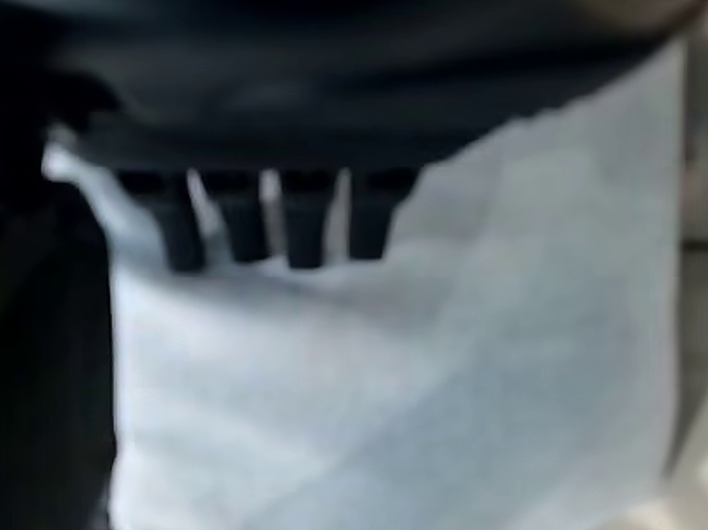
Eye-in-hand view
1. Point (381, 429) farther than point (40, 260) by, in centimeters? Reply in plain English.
by 18.6 cm
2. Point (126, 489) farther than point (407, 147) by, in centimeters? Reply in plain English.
by 15.8 cm
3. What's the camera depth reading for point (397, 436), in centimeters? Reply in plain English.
25.9 cm from the camera.
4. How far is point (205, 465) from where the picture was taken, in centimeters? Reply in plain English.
It's roughly 24.2 cm from the lens.
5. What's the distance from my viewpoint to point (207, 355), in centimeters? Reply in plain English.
Around 22.6 cm.
